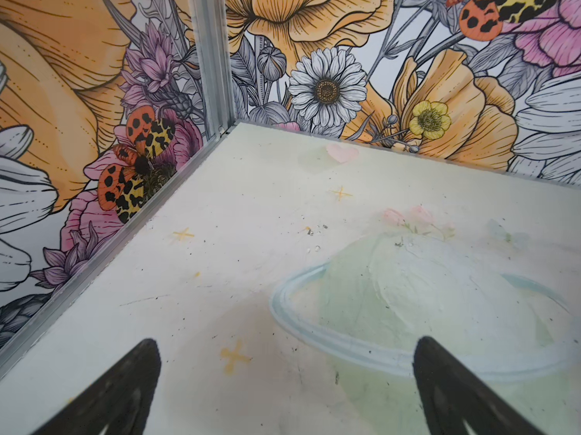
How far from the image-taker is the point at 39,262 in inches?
10.16

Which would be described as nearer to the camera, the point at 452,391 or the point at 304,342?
the point at 452,391

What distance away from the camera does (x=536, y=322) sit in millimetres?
237

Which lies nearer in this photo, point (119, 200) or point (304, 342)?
point (304, 342)

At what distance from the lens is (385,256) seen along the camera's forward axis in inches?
10.96

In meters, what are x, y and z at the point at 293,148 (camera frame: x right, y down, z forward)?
(0.004, -0.104, 0.413)

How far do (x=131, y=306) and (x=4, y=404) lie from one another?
87 mm

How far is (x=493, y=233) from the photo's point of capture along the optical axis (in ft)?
1.006

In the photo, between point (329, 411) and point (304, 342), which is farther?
point (304, 342)

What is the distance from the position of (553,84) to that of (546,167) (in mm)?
122

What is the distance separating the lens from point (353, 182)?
14.18 inches

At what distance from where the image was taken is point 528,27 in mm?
309

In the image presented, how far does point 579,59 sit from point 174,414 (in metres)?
0.543

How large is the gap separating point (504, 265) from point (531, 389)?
0.113 metres

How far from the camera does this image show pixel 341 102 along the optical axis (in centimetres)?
43.3

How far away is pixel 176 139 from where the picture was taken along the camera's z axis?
0.409m

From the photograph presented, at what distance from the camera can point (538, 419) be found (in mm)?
190

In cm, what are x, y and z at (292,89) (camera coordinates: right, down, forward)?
(0.3, -20.8, 44.4)

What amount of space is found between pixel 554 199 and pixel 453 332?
272mm

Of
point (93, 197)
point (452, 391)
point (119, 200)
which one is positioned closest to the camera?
point (452, 391)

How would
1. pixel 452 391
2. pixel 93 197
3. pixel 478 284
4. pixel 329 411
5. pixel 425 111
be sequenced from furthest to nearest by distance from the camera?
pixel 425 111 → pixel 93 197 → pixel 478 284 → pixel 329 411 → pixel 452 391

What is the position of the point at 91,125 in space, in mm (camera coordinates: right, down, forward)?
(-212, -92, 273)

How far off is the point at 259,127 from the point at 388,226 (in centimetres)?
27.3
